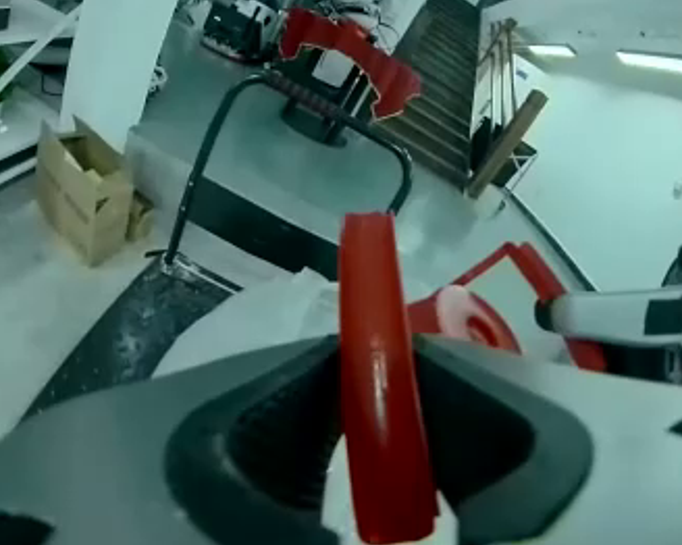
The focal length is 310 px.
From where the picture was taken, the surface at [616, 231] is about 240cm away.
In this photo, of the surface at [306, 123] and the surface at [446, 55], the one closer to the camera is the surface at [306, 123].
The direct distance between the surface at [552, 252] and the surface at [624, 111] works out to 190cm.
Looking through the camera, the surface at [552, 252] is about 301cm away.
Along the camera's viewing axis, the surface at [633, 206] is 226cm out.
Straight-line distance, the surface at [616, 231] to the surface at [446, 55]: 330cm.
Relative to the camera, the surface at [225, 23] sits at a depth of 229cm.
